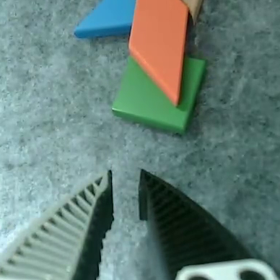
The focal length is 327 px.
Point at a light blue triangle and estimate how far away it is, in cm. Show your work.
Pixel: (106, 17)
Endpoints: (96, 7), (125, 35)
Size in the image = √((125 − 96)² + (35 − 7)²) = 40 px
Actual size ≈ 1.8 cm
Depth = focal length × actual size / size in the image = 327 × 1.8 / 40 = 14.7 cm
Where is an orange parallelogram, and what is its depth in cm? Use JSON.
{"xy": [160, 32], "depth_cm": 14.5}
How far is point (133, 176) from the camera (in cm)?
14.2
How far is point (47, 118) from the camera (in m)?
0.148
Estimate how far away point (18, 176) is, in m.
0.147
